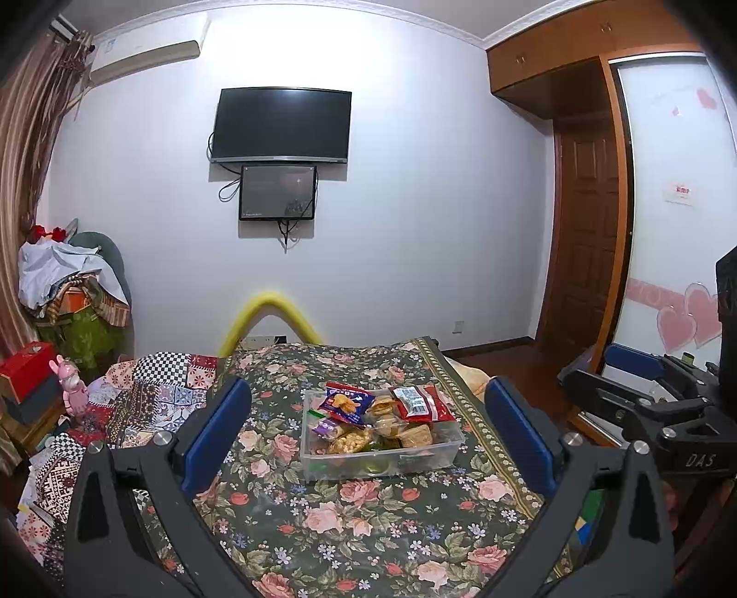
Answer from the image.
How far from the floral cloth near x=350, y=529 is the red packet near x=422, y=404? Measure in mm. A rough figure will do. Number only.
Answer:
234
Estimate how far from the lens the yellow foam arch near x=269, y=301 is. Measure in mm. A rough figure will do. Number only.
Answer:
1460
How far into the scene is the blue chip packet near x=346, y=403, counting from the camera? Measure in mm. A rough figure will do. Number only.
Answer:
421
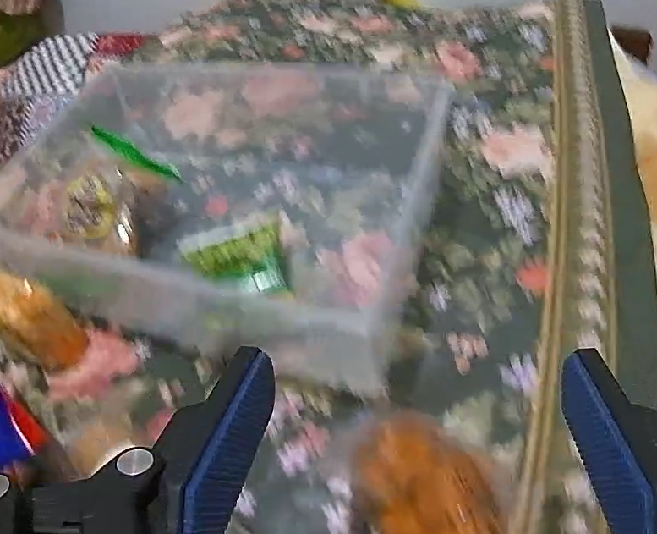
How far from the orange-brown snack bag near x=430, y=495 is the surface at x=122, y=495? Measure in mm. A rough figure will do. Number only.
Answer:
111
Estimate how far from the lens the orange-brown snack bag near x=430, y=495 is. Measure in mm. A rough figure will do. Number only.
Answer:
153
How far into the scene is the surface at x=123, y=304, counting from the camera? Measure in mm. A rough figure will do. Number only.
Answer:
244
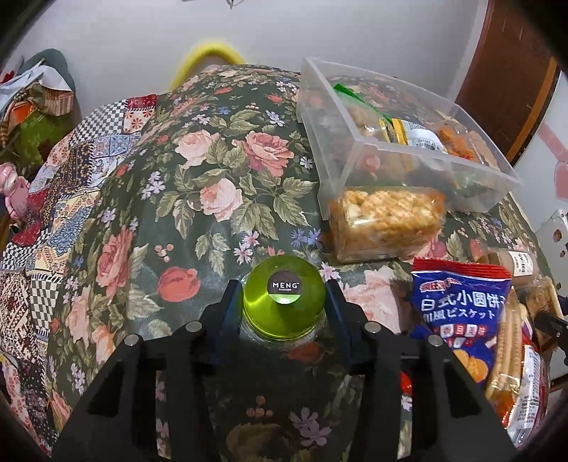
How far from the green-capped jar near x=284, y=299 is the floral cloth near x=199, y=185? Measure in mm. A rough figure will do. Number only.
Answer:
116
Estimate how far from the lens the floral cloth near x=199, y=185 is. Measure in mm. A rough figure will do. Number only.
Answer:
161
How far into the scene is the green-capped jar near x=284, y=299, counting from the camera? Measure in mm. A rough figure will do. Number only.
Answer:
92
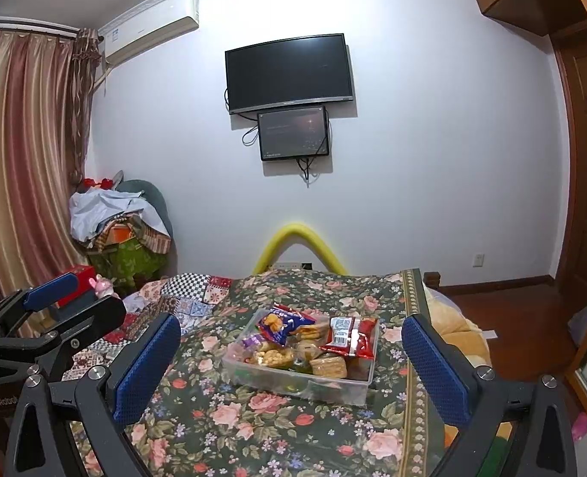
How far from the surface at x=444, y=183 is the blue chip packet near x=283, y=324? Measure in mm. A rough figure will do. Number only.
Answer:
1404
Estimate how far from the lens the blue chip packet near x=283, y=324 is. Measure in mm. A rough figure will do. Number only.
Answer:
443
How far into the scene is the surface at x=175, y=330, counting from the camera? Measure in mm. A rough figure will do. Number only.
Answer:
101
